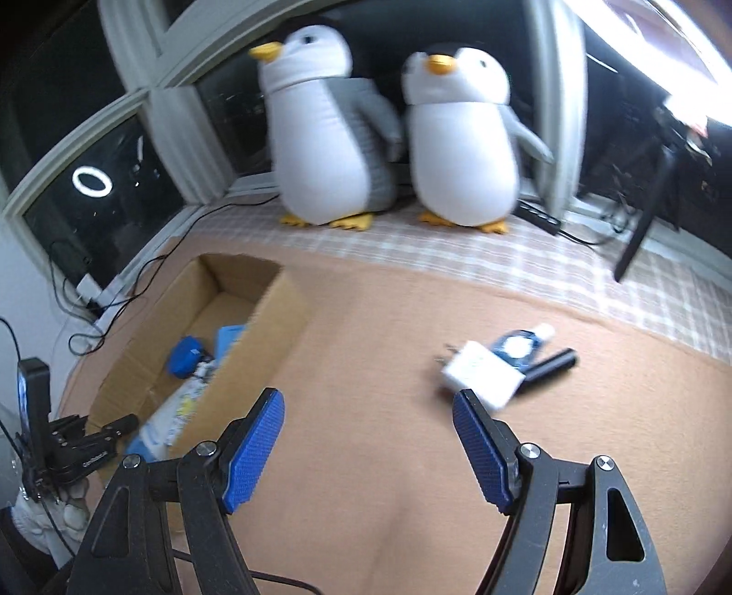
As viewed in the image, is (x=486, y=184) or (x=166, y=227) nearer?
(x=486, y=184)

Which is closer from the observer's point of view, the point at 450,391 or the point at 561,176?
the point at 450,391

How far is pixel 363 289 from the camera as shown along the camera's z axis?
0.28 m

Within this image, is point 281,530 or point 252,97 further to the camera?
point 252,97

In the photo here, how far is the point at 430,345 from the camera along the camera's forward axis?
8.87 inches

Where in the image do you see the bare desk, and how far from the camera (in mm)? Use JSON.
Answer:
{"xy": [366, 330], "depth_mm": 250}

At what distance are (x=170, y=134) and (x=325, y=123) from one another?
1.586 ft

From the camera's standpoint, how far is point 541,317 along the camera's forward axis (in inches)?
8.35

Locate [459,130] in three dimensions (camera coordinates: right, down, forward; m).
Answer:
(0.087, -0.176, 0.213)

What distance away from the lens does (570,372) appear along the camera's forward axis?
17.7 cm

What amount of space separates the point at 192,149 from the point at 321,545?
74.1 centimetres

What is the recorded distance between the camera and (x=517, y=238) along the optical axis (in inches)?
10.97

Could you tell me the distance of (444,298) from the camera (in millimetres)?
250

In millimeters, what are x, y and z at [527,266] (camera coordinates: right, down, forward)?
(163, -53, 251)

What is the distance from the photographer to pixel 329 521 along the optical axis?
6.21 inches

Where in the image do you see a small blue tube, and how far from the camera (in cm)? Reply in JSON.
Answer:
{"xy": [517, 345], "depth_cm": 18.7}

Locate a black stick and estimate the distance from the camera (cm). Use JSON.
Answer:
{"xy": [551, 363], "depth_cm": 17.3}

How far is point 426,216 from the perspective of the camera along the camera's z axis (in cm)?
32.5

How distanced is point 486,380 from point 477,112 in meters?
0.23

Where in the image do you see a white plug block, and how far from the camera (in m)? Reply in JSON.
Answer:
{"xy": [482, 373], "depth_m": 0.176}
